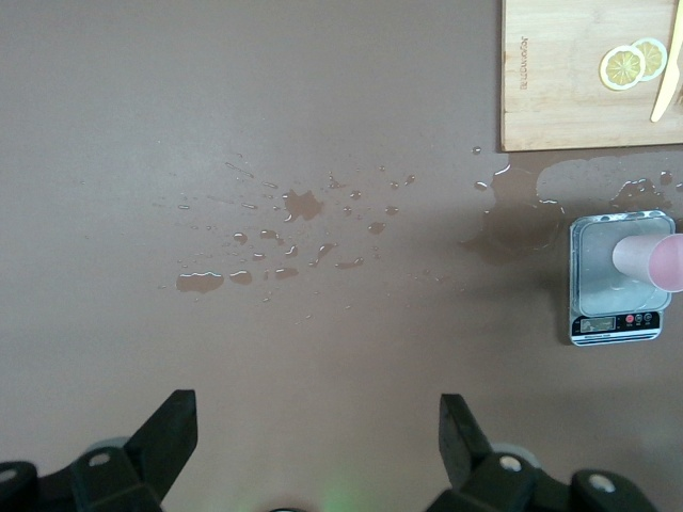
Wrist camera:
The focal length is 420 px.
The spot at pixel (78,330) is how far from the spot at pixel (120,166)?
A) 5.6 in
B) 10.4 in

B) 10.4 in

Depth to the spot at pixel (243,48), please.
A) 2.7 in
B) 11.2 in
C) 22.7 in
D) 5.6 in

C) 22.7 in

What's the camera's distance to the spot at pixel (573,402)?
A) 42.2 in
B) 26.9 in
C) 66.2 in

B) 26.9 in

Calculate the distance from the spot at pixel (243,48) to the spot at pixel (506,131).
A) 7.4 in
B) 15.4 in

B) 15.4 in

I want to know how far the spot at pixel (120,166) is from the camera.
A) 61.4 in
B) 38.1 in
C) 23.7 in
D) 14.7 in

C) 23.7 in

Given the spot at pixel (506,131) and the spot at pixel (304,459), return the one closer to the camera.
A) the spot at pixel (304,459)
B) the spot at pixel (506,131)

B) the spot at pixel (506,131)

